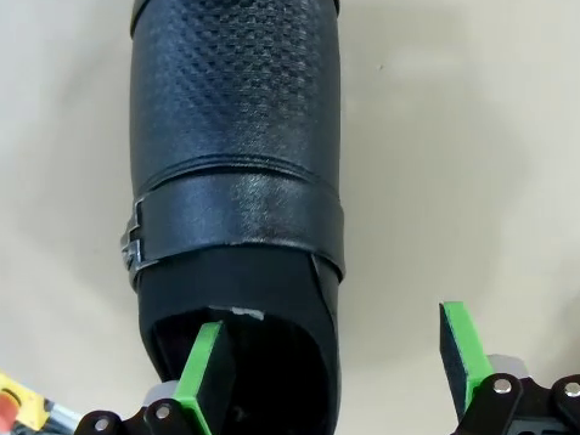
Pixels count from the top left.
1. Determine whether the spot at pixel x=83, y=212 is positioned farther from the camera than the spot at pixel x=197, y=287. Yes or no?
yes
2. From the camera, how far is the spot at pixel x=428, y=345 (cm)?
roughly 24.0 centimetres
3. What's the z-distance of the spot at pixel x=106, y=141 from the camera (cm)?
roughly 20.7 centimetres
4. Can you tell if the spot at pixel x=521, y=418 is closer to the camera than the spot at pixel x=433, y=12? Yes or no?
yes
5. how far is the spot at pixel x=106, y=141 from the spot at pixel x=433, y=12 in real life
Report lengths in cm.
roughly 16.7 centimetres
